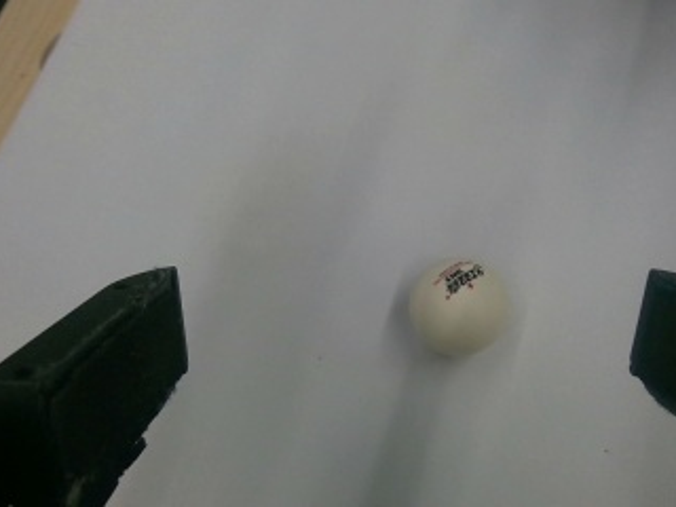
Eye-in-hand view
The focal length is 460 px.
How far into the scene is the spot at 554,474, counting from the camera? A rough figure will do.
18 cm
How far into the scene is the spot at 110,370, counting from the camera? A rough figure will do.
7 cm
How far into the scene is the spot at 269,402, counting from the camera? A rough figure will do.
22 cm
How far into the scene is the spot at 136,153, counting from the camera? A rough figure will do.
28 cm
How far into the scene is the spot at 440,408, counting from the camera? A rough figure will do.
20 cm
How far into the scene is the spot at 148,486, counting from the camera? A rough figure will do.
22 cm
